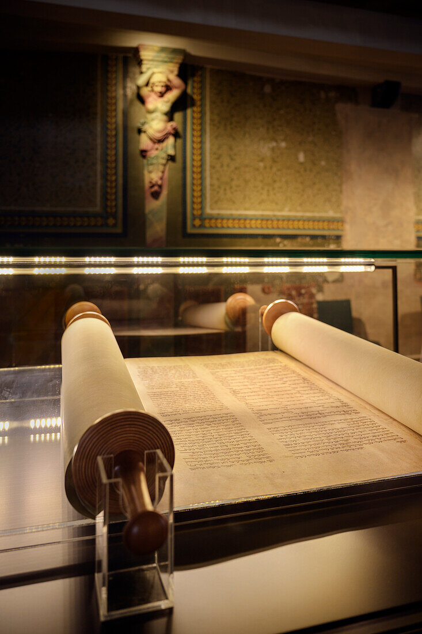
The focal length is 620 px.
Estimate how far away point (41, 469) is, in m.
1.241
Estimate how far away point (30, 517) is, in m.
1.084
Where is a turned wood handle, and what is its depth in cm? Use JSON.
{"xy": [138, 506], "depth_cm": 84.6}
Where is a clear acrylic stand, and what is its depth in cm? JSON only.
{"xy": [124, 566], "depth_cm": 99.2}
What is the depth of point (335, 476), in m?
1.198
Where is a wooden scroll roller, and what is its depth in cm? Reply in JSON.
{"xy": [107, 427], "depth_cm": 93.4}
